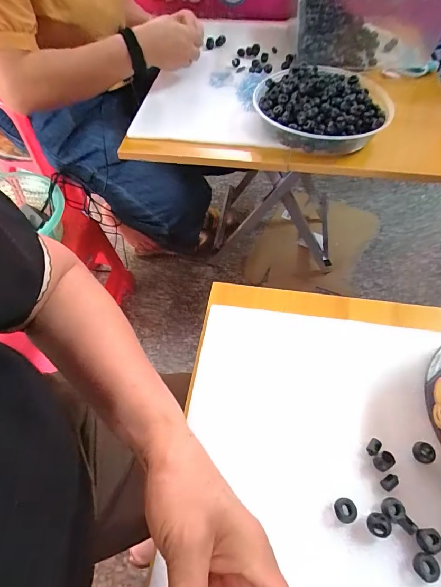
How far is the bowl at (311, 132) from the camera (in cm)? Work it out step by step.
Opposite edges: (252, 100), (393, 118)
Actual size ≈ 24.9 cm
Size in pixels = √((393 - 252)² + (118 - 100)²) = 142 px
Focal length ≈ 350 px
Distance = focal length × actual size / size in pixels = 350 × 24.9 / 142 = 61.4 cm
